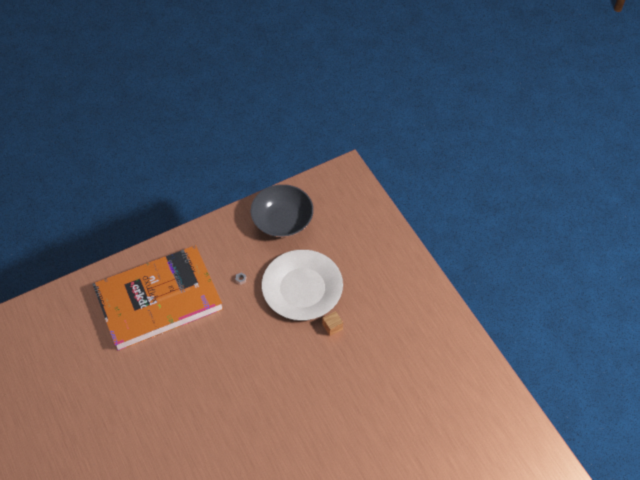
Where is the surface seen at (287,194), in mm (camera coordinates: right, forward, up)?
(-67, 1877, 94)

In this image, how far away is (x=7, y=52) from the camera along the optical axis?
2960mm

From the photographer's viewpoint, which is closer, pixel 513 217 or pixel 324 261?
pixel 324 261

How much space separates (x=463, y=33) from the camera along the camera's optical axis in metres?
3.007

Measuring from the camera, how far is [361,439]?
1.614 m

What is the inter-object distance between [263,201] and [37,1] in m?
1.649

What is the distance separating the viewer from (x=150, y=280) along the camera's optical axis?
1761mm

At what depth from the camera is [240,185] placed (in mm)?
2675

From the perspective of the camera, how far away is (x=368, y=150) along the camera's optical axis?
2745 mm

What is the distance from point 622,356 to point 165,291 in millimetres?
1273

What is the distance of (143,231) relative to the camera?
2.588 metres

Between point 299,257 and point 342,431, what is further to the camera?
point 299,257

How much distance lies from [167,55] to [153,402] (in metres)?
1.589

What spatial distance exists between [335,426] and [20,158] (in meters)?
1.548

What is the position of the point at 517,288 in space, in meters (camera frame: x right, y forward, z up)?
(0.539, 2.490, -0.132)

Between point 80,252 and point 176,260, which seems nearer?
point 176,260

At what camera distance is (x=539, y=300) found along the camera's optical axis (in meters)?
2.470
